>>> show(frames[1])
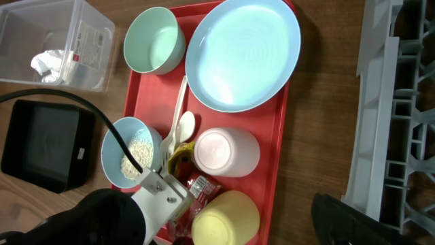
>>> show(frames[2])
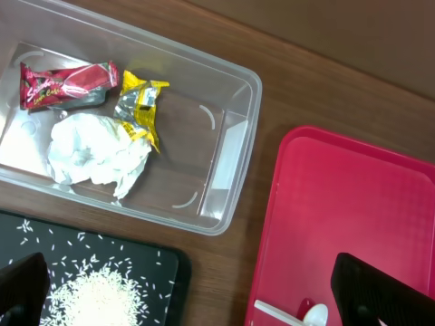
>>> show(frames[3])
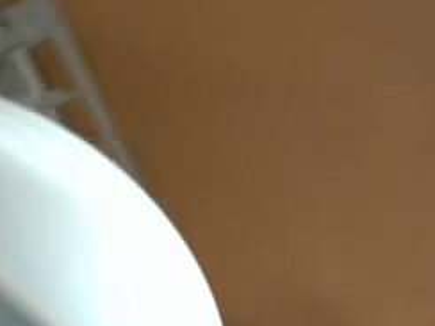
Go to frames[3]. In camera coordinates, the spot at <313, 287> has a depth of 561 millimetres.
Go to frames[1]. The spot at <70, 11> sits 471 millimetres from the camera.
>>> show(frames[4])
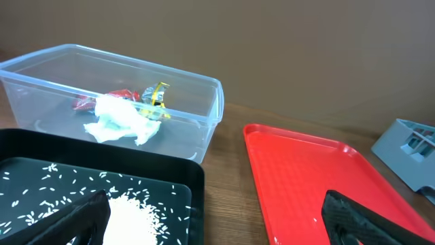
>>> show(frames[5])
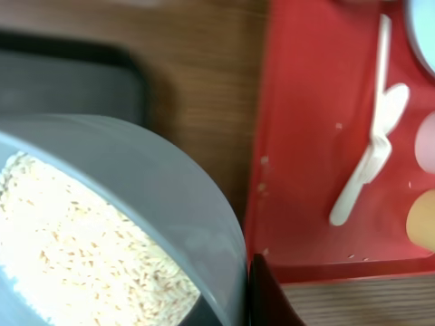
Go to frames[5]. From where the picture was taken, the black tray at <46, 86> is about 230 millimetres away.
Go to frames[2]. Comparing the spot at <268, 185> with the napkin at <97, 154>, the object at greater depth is the spot at <268, 185>.
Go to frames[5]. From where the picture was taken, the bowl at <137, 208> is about 60 millimetres away.
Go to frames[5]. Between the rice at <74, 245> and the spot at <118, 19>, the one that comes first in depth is the rice at <74, 245>.
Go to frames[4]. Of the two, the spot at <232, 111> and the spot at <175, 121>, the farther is the spot at <232, 111>.
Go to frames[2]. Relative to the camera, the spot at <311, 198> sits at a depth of 438 millimetres.
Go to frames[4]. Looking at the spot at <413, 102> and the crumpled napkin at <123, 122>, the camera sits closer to the crumpled napkin at <123, 122>.
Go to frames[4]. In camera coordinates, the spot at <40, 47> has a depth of 562 millimetres.
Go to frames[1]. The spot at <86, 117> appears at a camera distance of 460 millimetres.
